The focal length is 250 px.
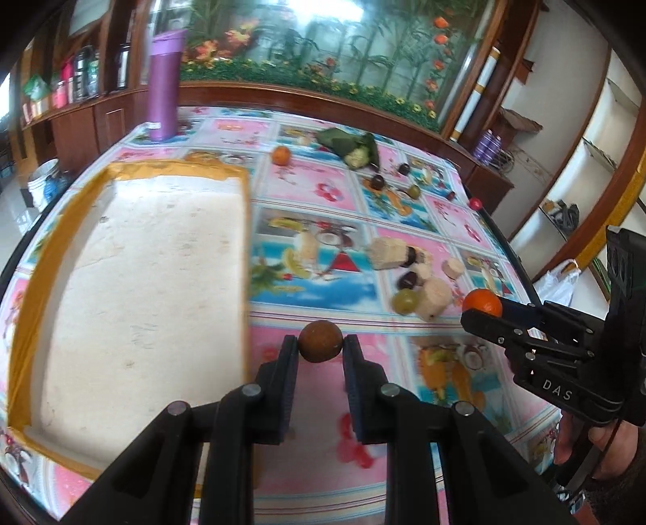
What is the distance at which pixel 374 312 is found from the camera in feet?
0.726

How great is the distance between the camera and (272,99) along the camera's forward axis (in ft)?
3.141

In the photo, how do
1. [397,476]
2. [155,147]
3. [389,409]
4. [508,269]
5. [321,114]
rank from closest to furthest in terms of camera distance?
[397,476] < [389,409] < [155,147] < [508,269] < [321,114]

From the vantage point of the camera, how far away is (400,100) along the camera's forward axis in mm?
1051

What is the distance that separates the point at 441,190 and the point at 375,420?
21.25 inches

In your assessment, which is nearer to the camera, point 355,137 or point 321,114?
point 355,137

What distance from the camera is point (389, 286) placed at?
0.813 feet

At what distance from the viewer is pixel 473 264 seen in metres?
0.327

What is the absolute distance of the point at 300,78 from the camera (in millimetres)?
933

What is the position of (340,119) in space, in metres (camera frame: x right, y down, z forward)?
(0.106, -0.801, 1.067)

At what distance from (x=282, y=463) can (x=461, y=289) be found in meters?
0.277

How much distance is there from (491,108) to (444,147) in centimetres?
47.4

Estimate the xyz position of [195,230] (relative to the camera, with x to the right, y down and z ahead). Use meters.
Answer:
(-0.123, -0.047, 0.222)

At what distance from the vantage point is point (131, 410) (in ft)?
0.367

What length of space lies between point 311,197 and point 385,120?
1.099 metres

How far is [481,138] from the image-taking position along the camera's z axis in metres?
1.073

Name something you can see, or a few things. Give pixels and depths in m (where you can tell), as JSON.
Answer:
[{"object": "green fruit", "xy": [405, 302], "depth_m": 0.218}, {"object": "round brown fruit", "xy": [321, 341], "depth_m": 0.113}, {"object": "tray", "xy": [133, 283], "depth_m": 0.169}, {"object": "printed tablecloth", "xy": [323, 190], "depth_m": 0.328}, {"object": "purple bottle", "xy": [164, 85]}]

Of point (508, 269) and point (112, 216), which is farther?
point (508, 269)
